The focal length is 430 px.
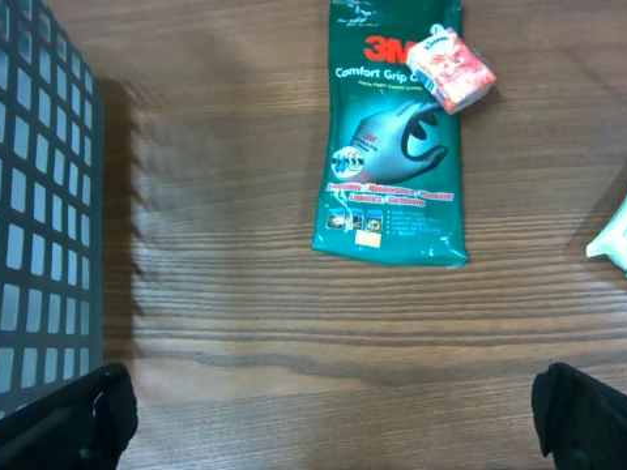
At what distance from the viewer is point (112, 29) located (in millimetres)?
476

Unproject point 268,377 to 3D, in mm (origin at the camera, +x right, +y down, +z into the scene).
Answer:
(-39, 125, 373)

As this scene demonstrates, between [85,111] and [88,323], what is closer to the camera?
[88,323]

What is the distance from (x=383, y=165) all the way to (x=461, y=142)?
0.297 feet

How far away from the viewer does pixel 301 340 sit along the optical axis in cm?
37.8

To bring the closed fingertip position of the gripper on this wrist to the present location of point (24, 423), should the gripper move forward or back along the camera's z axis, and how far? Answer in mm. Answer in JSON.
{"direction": "back", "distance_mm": 27}

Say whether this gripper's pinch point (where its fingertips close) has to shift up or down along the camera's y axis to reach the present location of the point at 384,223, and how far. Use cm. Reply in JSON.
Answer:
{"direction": "up", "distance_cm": 4.4}

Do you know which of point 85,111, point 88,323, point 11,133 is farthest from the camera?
point 85,111

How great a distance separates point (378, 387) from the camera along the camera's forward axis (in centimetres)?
36.3

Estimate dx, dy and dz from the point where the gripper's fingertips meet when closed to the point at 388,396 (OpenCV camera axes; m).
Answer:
(0.060, 0.105, 0.266)

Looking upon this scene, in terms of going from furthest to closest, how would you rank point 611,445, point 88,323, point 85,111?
1. point 85,111
2. point 88,323
3. point 611,445

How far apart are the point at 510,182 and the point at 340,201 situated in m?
0.169

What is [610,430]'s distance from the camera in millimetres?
69

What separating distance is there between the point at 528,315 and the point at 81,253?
1.259 ft

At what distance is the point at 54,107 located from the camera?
1.076 ft

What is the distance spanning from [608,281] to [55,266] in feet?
1.495

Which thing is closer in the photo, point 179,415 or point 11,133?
point 11,133

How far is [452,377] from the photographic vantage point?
360 millimetres

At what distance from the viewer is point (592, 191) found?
39.1 cm

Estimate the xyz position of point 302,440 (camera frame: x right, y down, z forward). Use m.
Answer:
(-0.009, 0.174, 0.358)

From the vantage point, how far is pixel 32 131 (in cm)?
29.5

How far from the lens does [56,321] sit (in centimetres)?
30.4

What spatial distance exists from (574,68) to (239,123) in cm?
35.3

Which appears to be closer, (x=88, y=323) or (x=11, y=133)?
(x=11, y=133)

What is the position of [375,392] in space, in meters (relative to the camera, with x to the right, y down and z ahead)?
(0.054, 0.136, 0.363)

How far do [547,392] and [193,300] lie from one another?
0.344 meters

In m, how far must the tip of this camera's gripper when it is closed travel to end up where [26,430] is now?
0.057
